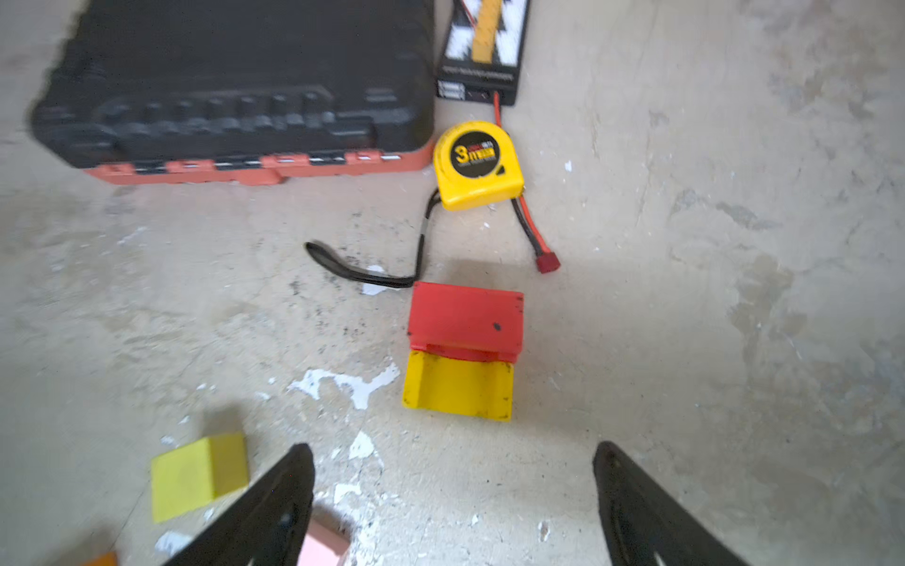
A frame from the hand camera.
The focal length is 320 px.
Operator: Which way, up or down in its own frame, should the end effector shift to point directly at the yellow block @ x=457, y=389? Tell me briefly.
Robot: Move down.
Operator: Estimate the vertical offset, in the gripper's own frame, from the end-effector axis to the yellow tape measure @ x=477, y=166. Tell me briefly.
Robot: Move 5.5 cm up.
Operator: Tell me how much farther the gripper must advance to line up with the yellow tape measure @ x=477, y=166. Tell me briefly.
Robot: 16.4 cm more.
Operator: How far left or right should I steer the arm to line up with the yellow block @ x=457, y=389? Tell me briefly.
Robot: Estimate: 0.5 cm right.
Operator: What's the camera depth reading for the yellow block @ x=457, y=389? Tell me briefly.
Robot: I'd estimate 18.5 cm.
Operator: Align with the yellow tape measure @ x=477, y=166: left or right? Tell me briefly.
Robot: Right!
